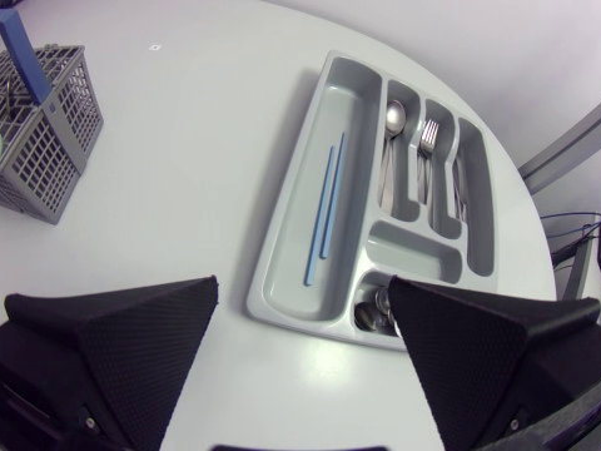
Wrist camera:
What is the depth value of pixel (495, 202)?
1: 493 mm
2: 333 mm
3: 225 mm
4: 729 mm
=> 2
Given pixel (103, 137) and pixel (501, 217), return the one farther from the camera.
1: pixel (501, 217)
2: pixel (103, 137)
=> 1
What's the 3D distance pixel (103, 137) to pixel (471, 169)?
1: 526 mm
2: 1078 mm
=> 1
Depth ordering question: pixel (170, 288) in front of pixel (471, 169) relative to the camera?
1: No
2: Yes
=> 2
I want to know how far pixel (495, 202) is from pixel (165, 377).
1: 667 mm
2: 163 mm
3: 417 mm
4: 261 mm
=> 3
